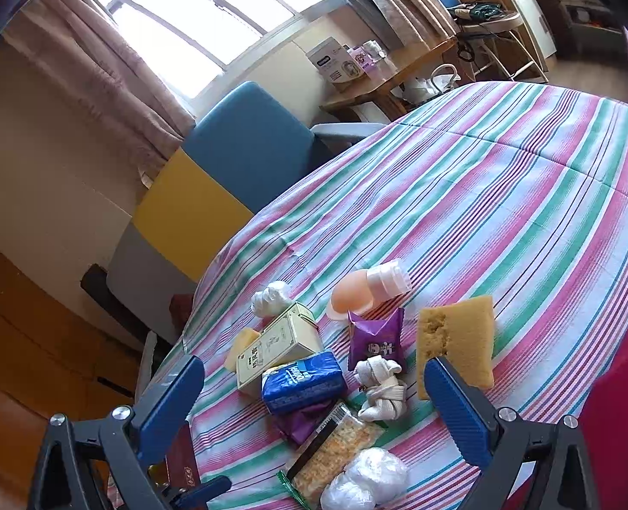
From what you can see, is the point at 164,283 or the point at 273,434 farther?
the point at 164,283

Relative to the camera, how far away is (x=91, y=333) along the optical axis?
1152 mm

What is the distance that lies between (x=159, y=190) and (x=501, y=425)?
112.5cm

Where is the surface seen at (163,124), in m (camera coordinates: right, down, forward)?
(-0.620, -0.562, 0.877)

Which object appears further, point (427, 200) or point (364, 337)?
point (427, 200)

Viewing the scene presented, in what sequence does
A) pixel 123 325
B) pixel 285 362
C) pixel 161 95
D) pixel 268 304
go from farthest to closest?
pixel 123 325 → pixel 161 95 → pixel 268 304 → pixel 285 362

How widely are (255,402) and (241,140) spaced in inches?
34.48

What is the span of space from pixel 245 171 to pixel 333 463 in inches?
36.78

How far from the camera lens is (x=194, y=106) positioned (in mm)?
1057

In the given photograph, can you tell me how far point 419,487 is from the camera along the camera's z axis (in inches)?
4.78

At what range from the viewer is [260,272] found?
1.537 ft

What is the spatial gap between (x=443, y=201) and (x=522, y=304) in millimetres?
163

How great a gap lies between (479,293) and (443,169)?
19.9cm

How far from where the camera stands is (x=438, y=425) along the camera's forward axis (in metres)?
0.148

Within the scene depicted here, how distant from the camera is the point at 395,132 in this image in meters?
0.467

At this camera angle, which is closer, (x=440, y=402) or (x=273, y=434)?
(x=440, y=402)

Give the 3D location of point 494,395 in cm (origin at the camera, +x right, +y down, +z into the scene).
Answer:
(12.8, 9.5, 13.4)

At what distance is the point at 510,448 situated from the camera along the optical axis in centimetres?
4.1

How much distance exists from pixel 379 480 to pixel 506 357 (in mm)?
126

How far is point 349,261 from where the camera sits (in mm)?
343

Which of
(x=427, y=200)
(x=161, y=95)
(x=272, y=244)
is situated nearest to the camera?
(x=427, y=200)

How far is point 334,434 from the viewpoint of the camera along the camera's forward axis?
178mm

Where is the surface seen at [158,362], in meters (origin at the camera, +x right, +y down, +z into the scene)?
(-0.716, 0.476, 0.981)
